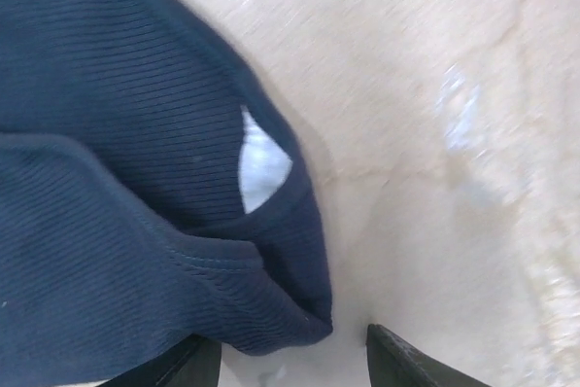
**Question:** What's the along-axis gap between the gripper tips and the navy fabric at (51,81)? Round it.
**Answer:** Something like 4cm.

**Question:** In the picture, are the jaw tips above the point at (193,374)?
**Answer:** Yes.

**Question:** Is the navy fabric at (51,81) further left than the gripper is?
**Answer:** yes

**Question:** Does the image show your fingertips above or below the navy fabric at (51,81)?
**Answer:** In the image, the fingertips are below the navy fabric at (51,81).

